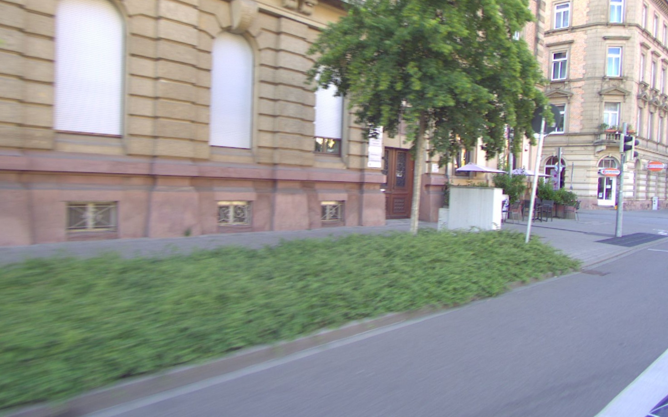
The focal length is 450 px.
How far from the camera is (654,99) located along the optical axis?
3604cm

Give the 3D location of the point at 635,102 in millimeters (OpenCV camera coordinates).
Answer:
(21029, -7232, 33174)

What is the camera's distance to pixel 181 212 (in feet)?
32.5

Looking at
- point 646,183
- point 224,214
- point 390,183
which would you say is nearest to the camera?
point 224,214

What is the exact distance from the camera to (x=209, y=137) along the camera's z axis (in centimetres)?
1087

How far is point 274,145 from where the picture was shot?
11.9 meters

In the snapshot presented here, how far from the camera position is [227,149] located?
11185 mm

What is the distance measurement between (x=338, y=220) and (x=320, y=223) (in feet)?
2.42

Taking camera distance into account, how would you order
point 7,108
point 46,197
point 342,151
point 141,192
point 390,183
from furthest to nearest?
point 390,183, point 342,151, point 141,192, point 46,197, point 7,108

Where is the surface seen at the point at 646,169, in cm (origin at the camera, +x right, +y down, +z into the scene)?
(2324, -284, 3560)

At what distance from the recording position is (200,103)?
10.4 meters

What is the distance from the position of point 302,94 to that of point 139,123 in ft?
15.0

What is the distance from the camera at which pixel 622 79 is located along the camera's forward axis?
32846 millimetres

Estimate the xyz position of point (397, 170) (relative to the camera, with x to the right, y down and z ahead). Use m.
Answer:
(2.27, -1.32, 16.46)

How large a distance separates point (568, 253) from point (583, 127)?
2814cm

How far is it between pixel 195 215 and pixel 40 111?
368 cm

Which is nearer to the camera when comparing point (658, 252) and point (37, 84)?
point (37, 84)

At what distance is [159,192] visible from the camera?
31.3 ft

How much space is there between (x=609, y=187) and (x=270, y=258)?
38615mm

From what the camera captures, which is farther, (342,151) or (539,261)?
(342,151)

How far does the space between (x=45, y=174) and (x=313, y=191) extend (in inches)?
266

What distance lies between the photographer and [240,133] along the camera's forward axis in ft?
37.7
